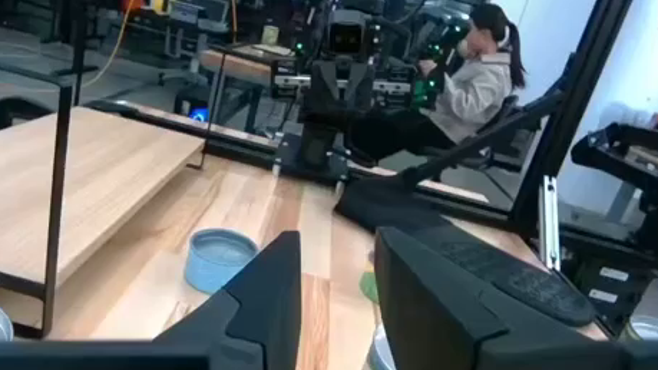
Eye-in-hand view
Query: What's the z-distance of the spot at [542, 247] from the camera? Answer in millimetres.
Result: 724 millimetres
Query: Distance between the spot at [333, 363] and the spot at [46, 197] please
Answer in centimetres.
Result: 28.3 centimetres
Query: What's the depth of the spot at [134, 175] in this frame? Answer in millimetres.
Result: 484 millimetres
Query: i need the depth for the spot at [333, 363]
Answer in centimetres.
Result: 37.3 centimetres
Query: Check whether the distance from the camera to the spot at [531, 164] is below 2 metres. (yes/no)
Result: yes
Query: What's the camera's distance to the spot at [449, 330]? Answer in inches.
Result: 2.7 inches
